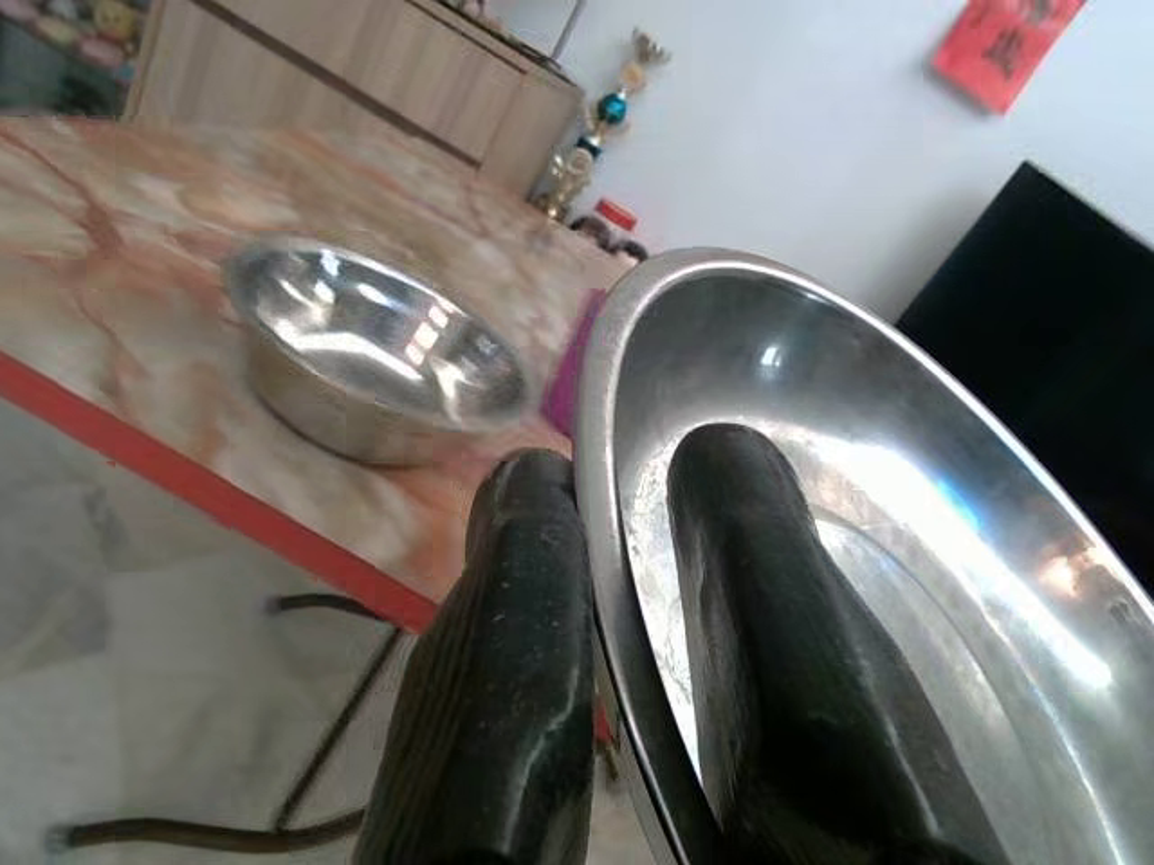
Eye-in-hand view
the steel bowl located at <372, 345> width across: 139 mm
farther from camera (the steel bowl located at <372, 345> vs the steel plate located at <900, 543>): The steel bowl
